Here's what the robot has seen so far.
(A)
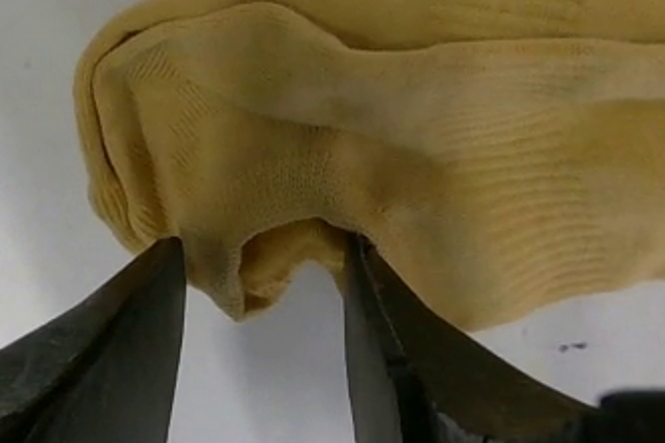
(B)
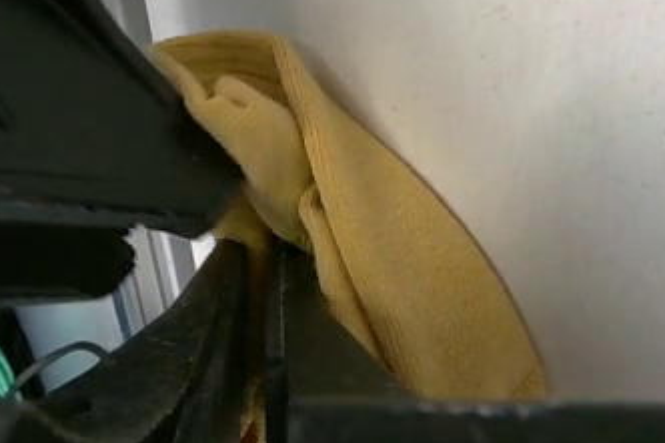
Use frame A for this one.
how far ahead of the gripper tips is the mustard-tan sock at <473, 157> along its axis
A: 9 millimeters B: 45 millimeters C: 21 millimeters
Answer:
A
